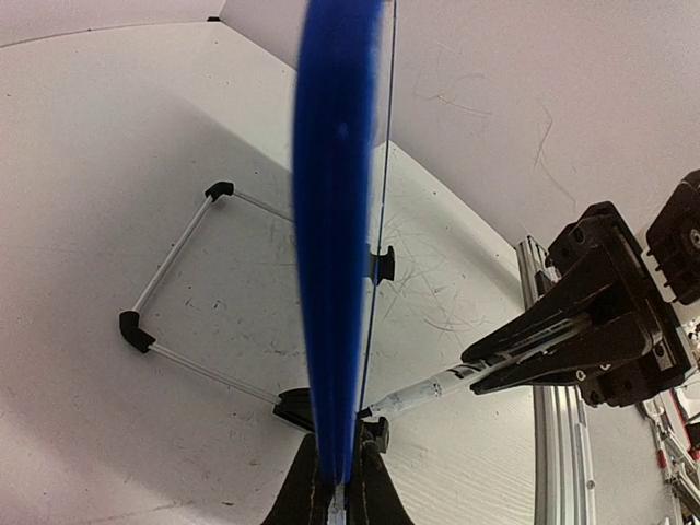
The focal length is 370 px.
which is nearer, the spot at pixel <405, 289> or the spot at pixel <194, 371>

the spot at pixel <194, 371>

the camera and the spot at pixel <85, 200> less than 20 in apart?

yes

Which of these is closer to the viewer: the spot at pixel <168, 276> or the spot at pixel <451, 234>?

the spot at pixel <168, 276>

